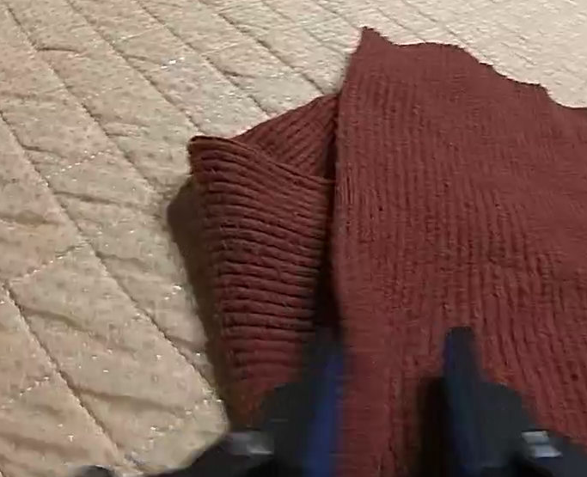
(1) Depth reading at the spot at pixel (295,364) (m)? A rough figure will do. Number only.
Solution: 0.13
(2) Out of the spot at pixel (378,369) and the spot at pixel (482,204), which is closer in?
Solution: spot at pixel (378,369)
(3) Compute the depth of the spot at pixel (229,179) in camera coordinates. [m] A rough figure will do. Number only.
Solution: 0.16
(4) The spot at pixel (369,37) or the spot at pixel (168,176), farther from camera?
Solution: spot at pixel (369,37)
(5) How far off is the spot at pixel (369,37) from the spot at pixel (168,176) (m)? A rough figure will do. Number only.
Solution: 0.12
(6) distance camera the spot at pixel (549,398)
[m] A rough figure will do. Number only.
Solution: 0.13
